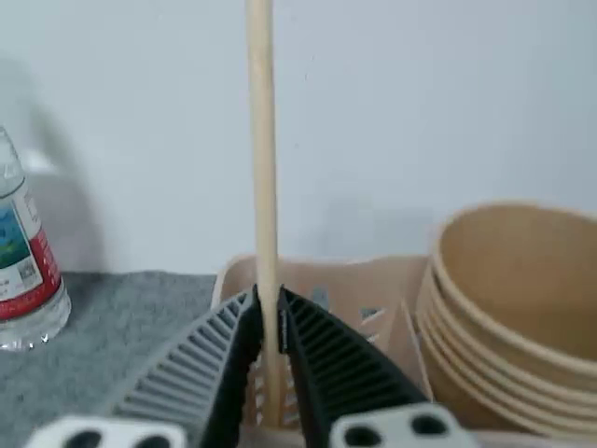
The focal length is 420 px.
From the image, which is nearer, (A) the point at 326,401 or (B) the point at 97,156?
(A) the point at 326,401

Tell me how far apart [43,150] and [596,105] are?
0.407 metres

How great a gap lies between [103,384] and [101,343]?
33mm

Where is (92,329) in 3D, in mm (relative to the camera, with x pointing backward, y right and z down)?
(-309, -144, 80)

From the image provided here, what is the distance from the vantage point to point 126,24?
0.901ft

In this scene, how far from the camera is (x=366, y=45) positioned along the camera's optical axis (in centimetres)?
28.6

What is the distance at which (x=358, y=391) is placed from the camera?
0.274ft

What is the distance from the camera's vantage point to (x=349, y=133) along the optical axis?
32.2 centimetres

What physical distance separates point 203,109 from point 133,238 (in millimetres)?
127

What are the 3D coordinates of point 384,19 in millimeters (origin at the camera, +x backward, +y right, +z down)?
(-276, 61, -130)

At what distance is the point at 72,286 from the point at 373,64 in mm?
289

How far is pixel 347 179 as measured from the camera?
343mm

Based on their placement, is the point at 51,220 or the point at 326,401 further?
the point at 51,220

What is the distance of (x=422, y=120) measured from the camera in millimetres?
319

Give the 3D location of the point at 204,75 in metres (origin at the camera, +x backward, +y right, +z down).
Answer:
(-0.295, -0.059, -0.100)

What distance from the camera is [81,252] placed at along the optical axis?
359 millimetres

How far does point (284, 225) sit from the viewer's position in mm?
359

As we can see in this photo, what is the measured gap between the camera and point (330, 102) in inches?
12.11

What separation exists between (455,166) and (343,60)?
0.423ft

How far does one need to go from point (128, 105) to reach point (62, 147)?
2.30 inches

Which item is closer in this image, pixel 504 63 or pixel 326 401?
pixel 326 401
